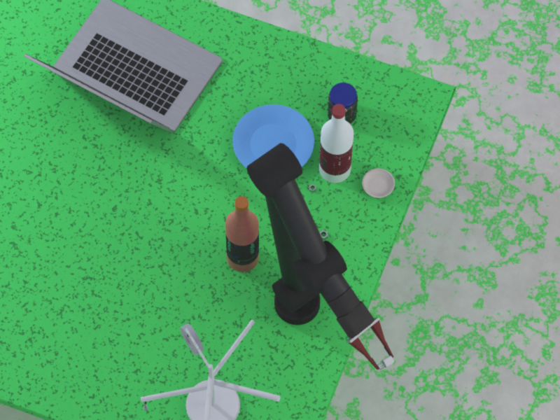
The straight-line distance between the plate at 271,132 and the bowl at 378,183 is 0.29 m.
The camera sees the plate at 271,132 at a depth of 5.23 m.
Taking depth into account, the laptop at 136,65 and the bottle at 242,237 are 0.63 m apart.
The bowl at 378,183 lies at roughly 5.17 m from the camera.
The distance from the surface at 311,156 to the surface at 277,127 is 0.11 m.
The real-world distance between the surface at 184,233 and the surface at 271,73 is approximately 0.48 m.
